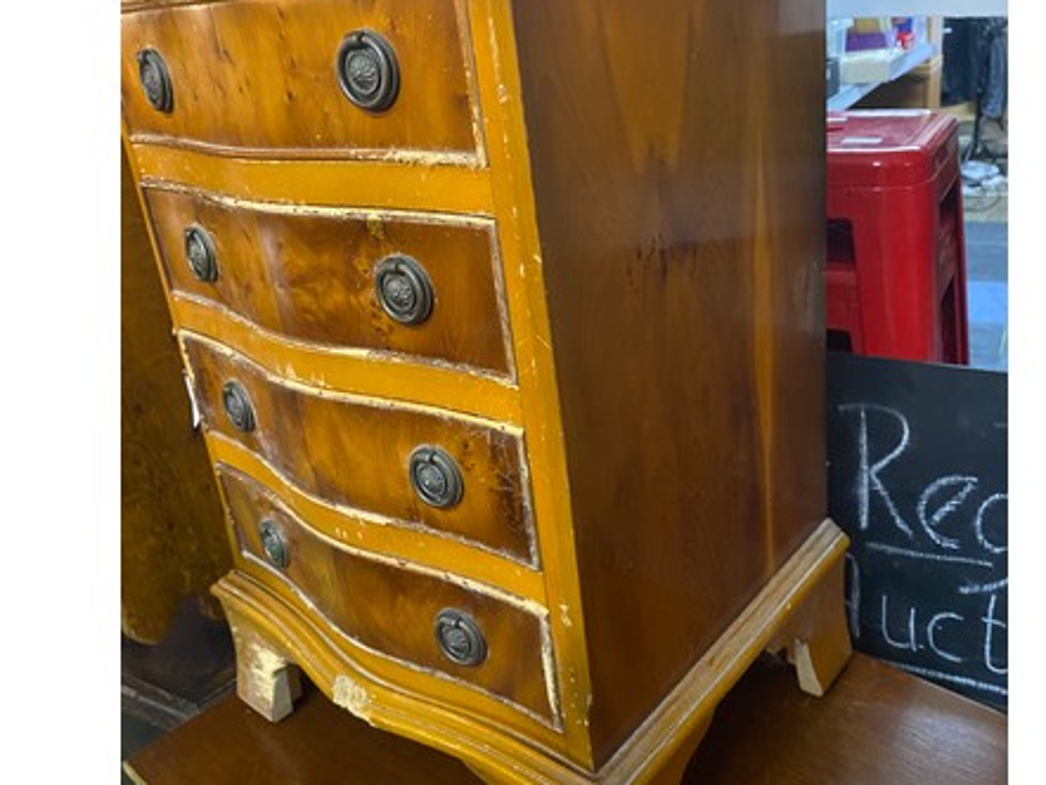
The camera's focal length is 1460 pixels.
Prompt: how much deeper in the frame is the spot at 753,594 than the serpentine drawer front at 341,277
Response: around 0.192 meters

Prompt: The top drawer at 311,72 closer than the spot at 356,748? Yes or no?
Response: yes

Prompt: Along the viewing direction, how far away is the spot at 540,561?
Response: around 0.963 meters

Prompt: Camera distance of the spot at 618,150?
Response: around 0.918 meters

